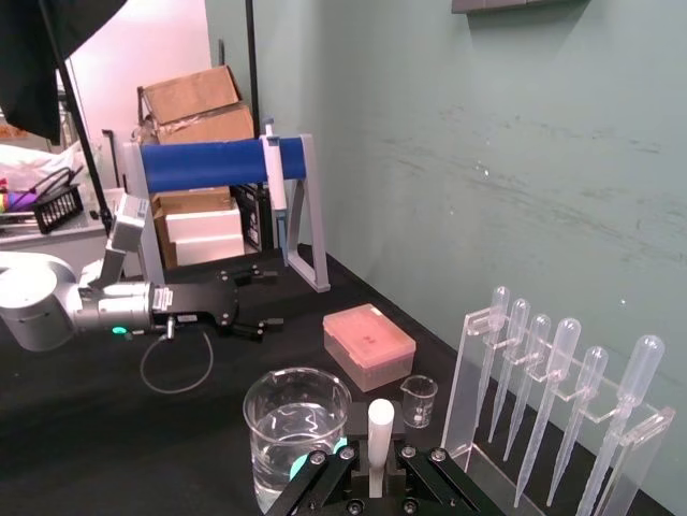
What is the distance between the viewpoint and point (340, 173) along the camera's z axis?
140.0 cm

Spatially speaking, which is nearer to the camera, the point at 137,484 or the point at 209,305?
the point at 137,484

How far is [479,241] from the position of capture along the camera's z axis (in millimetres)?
915

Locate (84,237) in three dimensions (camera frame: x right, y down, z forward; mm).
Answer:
(-774, -81, 1233)

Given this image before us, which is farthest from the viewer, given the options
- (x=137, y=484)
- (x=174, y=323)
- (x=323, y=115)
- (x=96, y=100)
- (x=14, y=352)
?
(x=96, y=100)

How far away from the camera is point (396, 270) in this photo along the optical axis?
1219mm

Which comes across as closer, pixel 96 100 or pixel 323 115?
pixel 323 115

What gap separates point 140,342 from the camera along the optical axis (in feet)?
2.092

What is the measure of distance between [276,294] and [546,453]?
19.57 inches

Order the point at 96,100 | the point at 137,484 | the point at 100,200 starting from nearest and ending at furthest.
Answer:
the point at 137,484 → the point at 100,200 → the point at 96,100

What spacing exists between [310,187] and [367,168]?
1.773 feet

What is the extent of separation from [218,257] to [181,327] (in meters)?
1.244

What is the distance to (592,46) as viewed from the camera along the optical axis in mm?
638

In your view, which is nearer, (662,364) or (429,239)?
(662,364)

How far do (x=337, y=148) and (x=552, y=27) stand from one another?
0.796 m

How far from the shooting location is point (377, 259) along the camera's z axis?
4.278 ft

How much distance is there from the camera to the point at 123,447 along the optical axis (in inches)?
18.30

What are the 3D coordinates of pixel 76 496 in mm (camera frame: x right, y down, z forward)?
(-267, 228, 413)

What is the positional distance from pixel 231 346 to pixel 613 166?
2.111ft

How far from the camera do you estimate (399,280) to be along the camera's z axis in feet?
3.996

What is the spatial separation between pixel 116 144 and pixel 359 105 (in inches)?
73.90

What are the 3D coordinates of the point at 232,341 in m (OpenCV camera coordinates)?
(-0.176, 0.117, 0.646)

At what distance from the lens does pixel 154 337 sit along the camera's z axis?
25.56 inches
